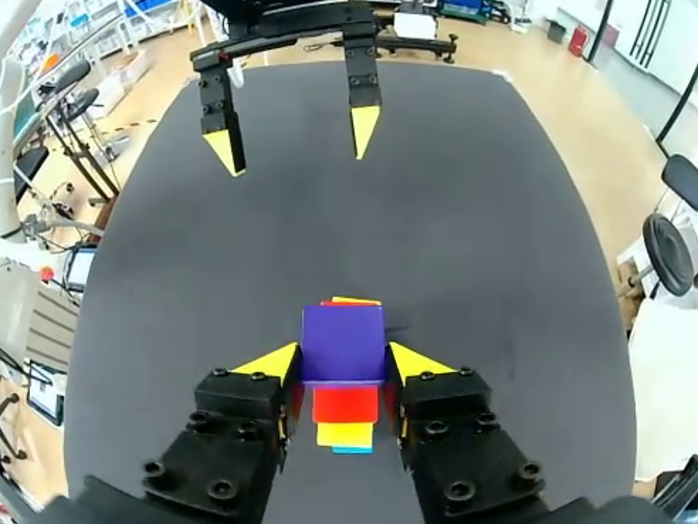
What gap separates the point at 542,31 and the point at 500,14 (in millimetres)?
867

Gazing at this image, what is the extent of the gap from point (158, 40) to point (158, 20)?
31.1 cm

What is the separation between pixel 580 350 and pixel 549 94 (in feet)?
8.460

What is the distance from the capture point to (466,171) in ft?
1.137

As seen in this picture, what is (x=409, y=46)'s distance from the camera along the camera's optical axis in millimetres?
1783

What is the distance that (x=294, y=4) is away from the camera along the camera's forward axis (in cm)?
14.0

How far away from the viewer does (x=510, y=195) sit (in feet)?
1.084

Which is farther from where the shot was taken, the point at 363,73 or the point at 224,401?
the point at 363,73

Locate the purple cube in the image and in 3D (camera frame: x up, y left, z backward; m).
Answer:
(342, 341), at (-0.028, 0.002, -0.103)

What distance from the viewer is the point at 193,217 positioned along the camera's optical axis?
1.055ft

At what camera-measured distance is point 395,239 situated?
1.000 feet

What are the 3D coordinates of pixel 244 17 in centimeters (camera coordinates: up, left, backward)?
(16.1, 7.2, -14.2)

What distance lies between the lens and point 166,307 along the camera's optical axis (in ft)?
0.893

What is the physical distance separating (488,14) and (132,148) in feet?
13.489

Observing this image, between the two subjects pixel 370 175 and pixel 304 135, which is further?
pixel 304 135

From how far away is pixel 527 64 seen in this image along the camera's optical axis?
2.033m

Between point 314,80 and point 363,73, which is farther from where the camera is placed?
point 314,80

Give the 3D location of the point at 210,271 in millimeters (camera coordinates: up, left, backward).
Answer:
(-12, 144, -290)
